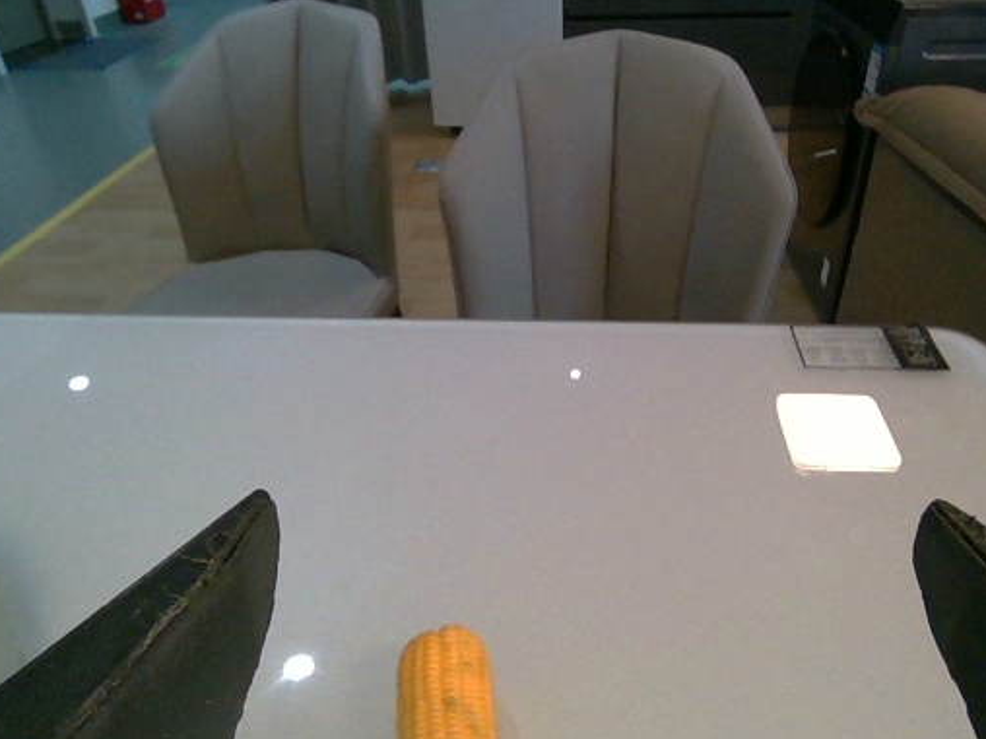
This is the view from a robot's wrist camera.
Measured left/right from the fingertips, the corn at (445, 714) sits 5.2 centimetres to the left.
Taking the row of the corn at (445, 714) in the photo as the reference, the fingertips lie above it.
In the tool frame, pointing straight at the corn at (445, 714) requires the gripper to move down.
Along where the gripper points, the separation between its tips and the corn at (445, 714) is 16.6 centimetres.
